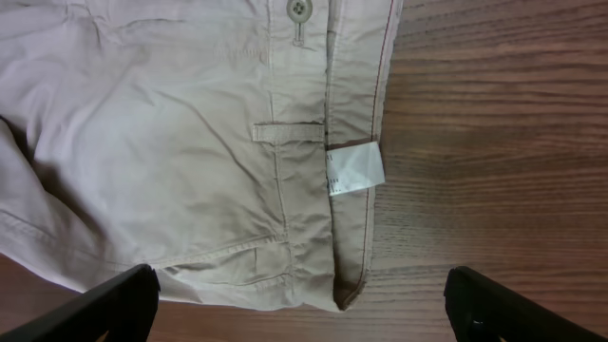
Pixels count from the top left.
Compared with the cloth at (176, 114), is the small white label further right or left in the photo?
Right
Will moving the gripper forward by 0.09 meters undershoot the cloth at (176, 114) at the fingertips? (Y/N)
Y
which way does the small white label move in the image to get to the cloth at (176, 114), up or down?
Up
